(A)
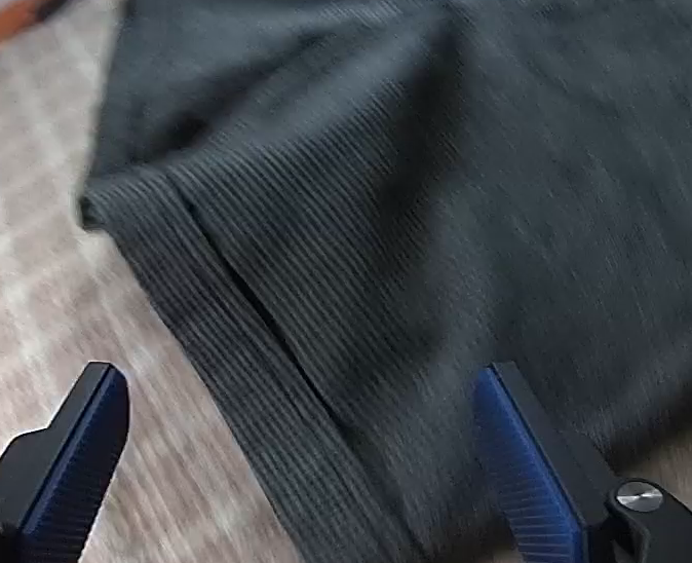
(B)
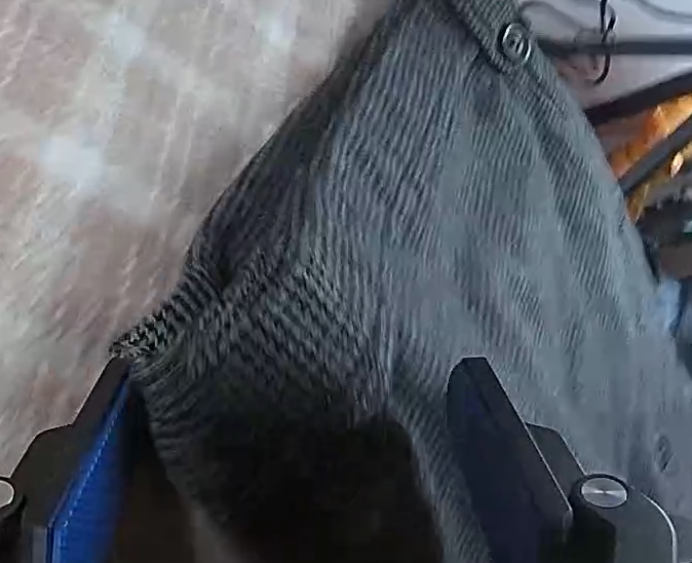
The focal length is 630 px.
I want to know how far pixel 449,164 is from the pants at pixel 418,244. 42 millimeters.
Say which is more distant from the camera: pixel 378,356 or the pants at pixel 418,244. The pants at pixel 418,244.
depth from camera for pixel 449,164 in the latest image 185 millimeters.
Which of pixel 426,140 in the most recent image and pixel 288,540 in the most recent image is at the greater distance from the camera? Pixel 426,140 in the most recent image.
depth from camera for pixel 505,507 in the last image 89 millimeters.
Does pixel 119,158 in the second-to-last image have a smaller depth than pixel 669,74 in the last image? Yes.
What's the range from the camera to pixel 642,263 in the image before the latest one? 213 millimeters.
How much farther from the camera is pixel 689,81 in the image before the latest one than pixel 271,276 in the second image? 162 millimeters.
